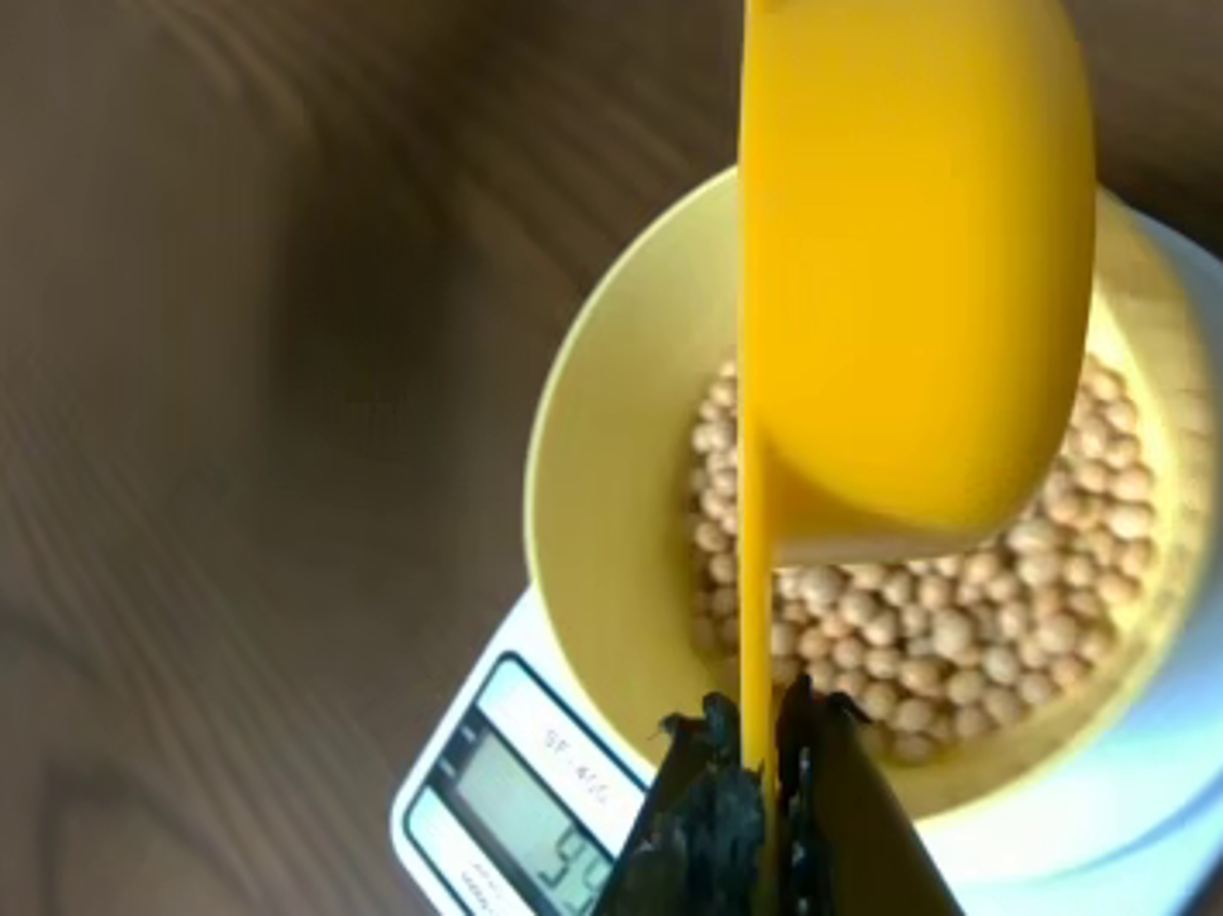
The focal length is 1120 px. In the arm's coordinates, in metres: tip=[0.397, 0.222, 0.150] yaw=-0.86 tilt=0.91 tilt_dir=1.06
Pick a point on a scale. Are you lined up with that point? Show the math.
Scale: pixel (1076, 862)
Where the gripper would land if it went straight down: (1006, 857)
Error right in the picture: about 0.012 m
Error up in the picture: about 0.000 m
Picture right, in the arm's axes = (cos(yaw), sin(yaw)) = (cos(-0.86), sin(-0.86)) = (0.652, -0.758)
Picture up, in the arm's axes = (-sin(yaw), cos(yaw)) = (0.758, 0.652)
Move = error right * picture right + error up * picture up = 0.012 * (0.652, -0.758) + 0.000 * (0.758, 0.652) = (0.008, -0.009) m
Target = tip + move = (0.397, 0.222) + (0.008, -0.009) = (0.405, 0.213) m
Distance to move = sqrt(0.008^2 + (-0.009)^2) = 0.012 m
Lined up (within 0.02 m)? 0.012 < 0.02, so yes
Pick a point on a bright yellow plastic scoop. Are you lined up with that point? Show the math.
Bright yellow plastic scoop: pixel (918, 156)
Where the gripper would land if it went straight down: (1006, 857)
Error right in the picture: about 0.023 m (as if seen from straight overhead; perspective puts the point's pixel left of the landing spot)
Error up in the picture: about 0.051 m
Picture right, in the arm's axes = (cos(yaw), sin(yaw)) = (cos(-0.86), sin(-0.86)) = (0.652, -0.758)
Picture up, in the arm's axes = (-sin(yaw), cos(yaw)) = (0.758, 0.652)
Move = error right * picture right + error up * picture up = 0.023 * (0.652, -0.758) + 0.051 * (0.758, 0.652) = (0.054, 0.016) m
Target = tip + move = (0.397, 0.222) + (0.054, 0.016) = (0.451, 0.238) m
Distance to move = sqrt(0.054^2 + 0.016^2) = 0.056 m
Lined up (within 0.02 m)? 0.056 >= 0.02, so no
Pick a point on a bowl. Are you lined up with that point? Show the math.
Bowl: pixel (649, 342)
Where the gripper would land if it went straight down: (1006, 857)
Error right in the picture: about -0.054 m
Error up in the picture: about 0.094 m
Picture right, in the arm's axes = (cos(yaw), sin(yaw)) = (cos(-0.86), sin(-0.86)) = (0.652, -0.758)
Picture up, in the arm's axes = (-sin(yaw), cos(yaw)) = (0.758, 0.652)
Move = error right * picture right + error up * picture up = -0.054 * (0.652, -0.758) + 0.094 * (0.758, 0.652) = (0.036, 0.102) m
Target = tip + move = (0.397, 0.222) + (0.036, 0.102) = (0.433, 0.324) m
Distance to move = sqrt(0.036^2 + 0.102^2) = 0.108 m
Lined up (within 0.02 m)? 0.108 >= 0.02, so no
